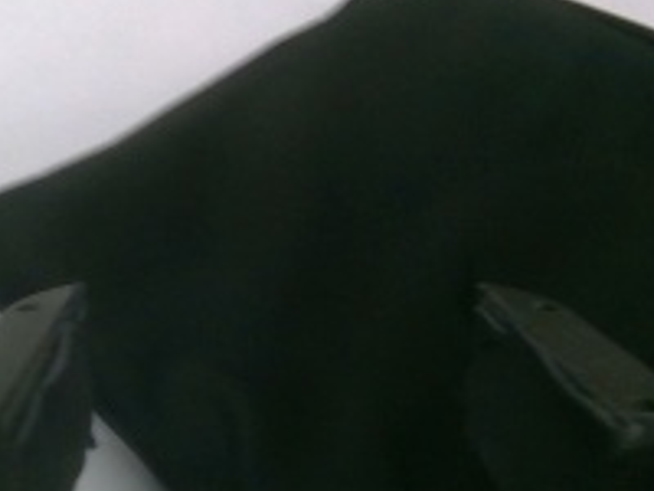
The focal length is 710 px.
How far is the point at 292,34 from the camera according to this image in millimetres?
209

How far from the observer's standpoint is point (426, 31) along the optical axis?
0.723 feet

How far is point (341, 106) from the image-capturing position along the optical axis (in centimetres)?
19.2

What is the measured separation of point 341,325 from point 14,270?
6.9 centimetres

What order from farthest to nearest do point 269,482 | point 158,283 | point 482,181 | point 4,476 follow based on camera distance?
1. point 482,181
2. point 158,283
3. point 269,482
4. point 4,476

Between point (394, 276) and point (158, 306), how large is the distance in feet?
0.18

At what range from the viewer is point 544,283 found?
0.18 m

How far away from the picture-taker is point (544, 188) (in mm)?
196

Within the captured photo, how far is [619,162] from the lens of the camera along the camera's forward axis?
207 mm

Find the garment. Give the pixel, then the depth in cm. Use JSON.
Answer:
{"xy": [498, 230], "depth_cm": 18.4}

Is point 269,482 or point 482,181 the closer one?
point 269,482

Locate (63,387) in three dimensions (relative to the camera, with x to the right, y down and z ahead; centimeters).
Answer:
(-3.0, 1.6, 7.8)

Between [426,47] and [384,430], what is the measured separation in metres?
0.12

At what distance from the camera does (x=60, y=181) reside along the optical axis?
15.8 centimetres

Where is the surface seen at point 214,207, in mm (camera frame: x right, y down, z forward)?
(-26, -9, 162)

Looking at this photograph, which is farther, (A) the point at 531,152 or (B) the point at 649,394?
(A) the point at 531,152

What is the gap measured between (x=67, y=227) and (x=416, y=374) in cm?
7.9

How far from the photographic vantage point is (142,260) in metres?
0.15
